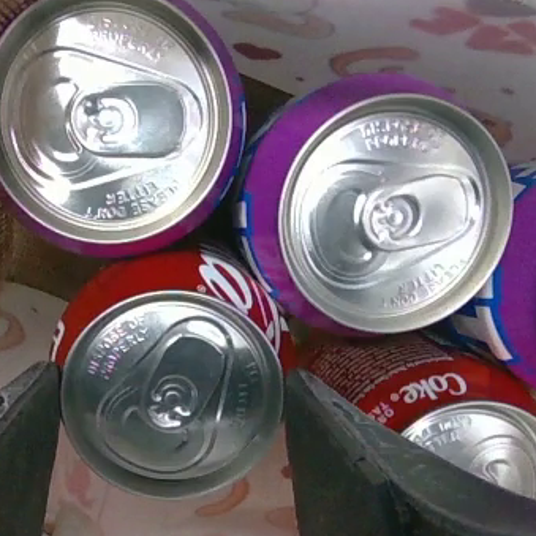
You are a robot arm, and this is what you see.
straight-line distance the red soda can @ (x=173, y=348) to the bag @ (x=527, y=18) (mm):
98
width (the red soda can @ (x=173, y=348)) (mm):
55
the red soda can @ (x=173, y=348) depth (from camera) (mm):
134
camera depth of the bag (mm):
122
